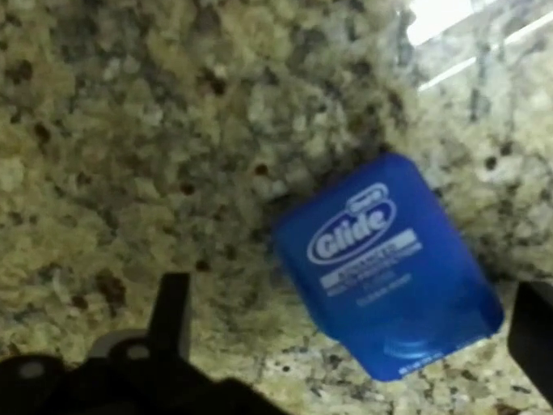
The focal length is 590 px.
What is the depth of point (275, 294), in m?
0.17
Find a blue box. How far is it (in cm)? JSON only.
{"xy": [396, 291], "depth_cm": 13.9}
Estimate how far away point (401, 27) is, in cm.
13.7
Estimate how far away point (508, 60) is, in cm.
13.9
